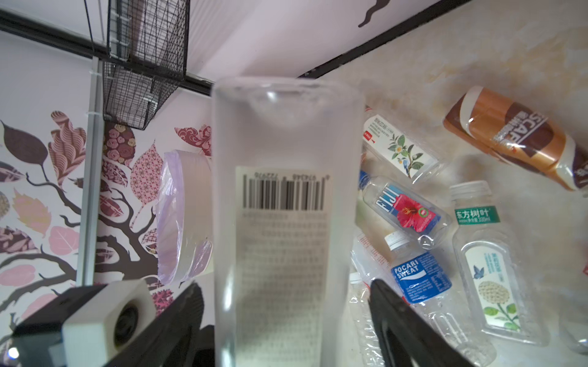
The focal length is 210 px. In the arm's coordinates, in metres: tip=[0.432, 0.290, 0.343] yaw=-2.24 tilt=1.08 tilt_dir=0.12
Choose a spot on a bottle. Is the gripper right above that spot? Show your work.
Bottle: pixel (497, 287)
Going straight down, the gripper lands at: (456, 244)
Offset right in the image ≈ 0.031 m
Offset up in the image ≈ -0.039 m
Image right, in the arm's axes = (cos(yaw), sin(yaw)) = (cos(-2.24), sin(-2.24)) = (-0.620, -0.784)
Image up, in the arm's axes = (-sin(yaw), cos(yaw)) = (0.784, -0.620)
Move = offset right · image right + offset up · image up = 0.031 · (-0.620, -0.784) + (-0.039) · (0.784, -0.620) = (-0.050, 0.000) m
New position = tip + move = (0.432, 0.290) + (-0.050, 0.000) = (0.382, 0.290) m
Length of the move = √((-0.050)² + 0.000²) = 0.050 m
Lined up (within 0.02 m)? 0.050 ≥ 0.02, so no
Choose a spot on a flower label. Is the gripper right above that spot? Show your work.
Flower label: pixel (384, 138)
Going straight down, the gripper lands at: (456, 244)
Offset right in the image ≈ -0.067 m
Offset up in the image ≈ 0.149 m
Image right, in the arm's axes = (cos(yaw), sin(yaw)) = (cos(-2.24), sin(-2.24)) = (-0.620, -0.784)
Image up, in the arm's axes = (-sin(yaw), cos(yaw)) = (0.784, -0.620)
Move = offset right · image right + offset up · image up = -0.067 · (-0.620, -0.784) + 0.149 · (0.784, -0.620) = (0.158, -0.040) m
New position = tip + move = (0.432, 0.290) + (0.158, -0.040) = (0.590, 0.250) m
Length of the move = √(0.158² + (-0.040)²) = 0.163 m
Lined up (within 0.02 m)? 0.163 ≥ 0.02, so no
